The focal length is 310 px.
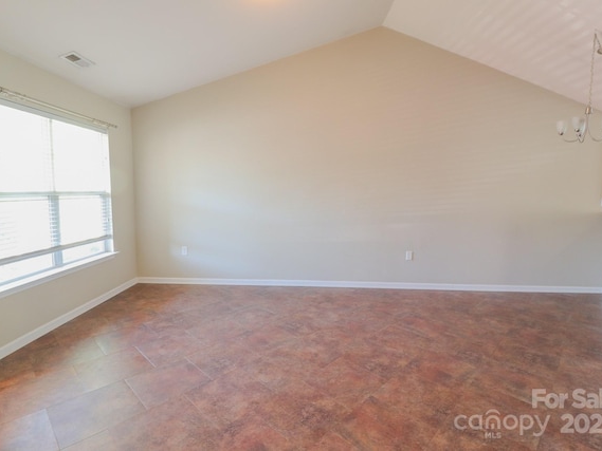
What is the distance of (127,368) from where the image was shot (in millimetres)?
2345

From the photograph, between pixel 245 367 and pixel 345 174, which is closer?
pixel 245 367

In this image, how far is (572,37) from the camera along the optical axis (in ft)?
9.17

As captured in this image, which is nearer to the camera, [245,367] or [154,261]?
[245,367]

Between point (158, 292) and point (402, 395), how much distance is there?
130 inches

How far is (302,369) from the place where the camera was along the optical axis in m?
2.32

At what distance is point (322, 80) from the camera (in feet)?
13.2

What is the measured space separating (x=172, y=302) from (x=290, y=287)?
4.93ft

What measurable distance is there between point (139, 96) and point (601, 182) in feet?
19.3

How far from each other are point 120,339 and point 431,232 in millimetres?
3755

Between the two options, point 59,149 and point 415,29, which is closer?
point 59,149

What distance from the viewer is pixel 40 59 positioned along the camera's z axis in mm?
2659

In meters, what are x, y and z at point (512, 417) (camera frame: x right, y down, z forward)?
(1.26, 1.15, 1.83)

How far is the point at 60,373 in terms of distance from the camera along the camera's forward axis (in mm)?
2272

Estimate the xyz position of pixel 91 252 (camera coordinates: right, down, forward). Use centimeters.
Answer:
(-249, 33, 367)

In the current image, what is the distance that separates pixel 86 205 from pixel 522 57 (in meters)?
5.11

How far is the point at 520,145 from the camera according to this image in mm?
3871

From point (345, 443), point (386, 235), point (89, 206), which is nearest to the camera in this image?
point (345, 443)

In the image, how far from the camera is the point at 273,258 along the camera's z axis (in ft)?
14.2

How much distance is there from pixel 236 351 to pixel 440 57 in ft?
13.6

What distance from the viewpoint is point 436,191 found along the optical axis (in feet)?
13.3

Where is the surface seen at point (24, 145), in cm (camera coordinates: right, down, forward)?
(-241, -70, 270)

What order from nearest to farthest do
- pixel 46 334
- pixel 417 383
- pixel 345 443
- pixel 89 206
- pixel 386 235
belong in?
pixel 345 443 < pixel 417 383 < pixel 46 334 < pixel 89 206 < pixel 386 235
